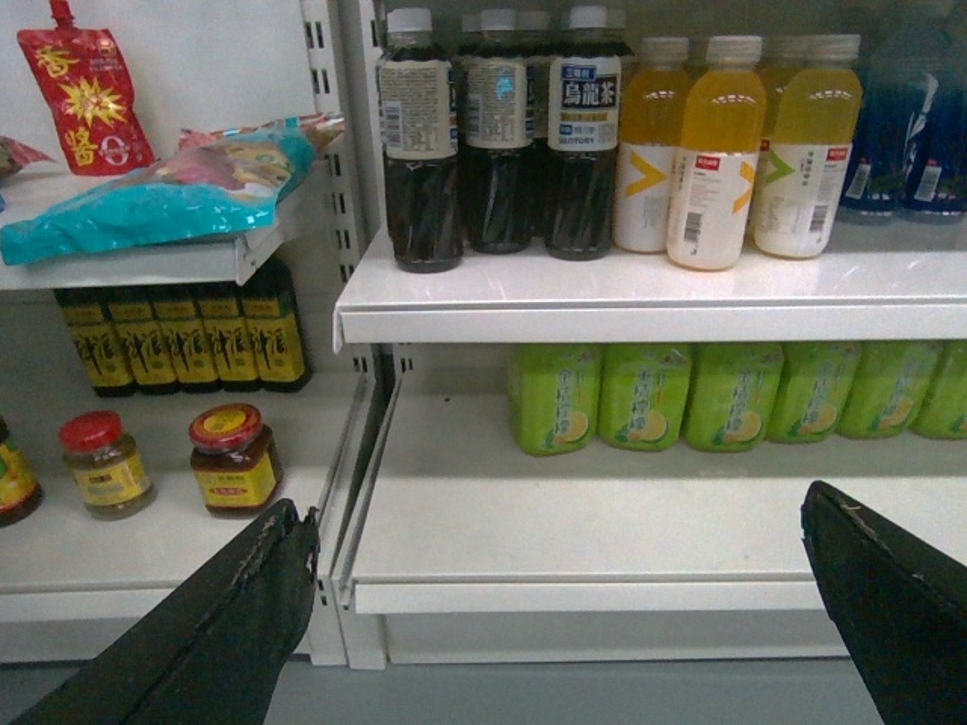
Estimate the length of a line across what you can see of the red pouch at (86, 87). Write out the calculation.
True size ≈ 9.6 cm
Opposite edges: (47, 103), (129, 71)
Apparent size = sqrt((129 - 47)^2 + (103 - 71)^2) = 88 px
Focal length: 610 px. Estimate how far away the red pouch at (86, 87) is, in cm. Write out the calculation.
Depth = focal length * true size / apparent size = 610 * 9.6 / 88 = 66.5 cm
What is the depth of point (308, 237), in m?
0.840
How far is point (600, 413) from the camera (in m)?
0.738
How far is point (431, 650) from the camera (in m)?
0.701
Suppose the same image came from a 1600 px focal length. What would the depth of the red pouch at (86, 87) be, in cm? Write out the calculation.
Depth = focal length * true size / apparent size = 1600 * 9.6 / 88 = 174.5 cm
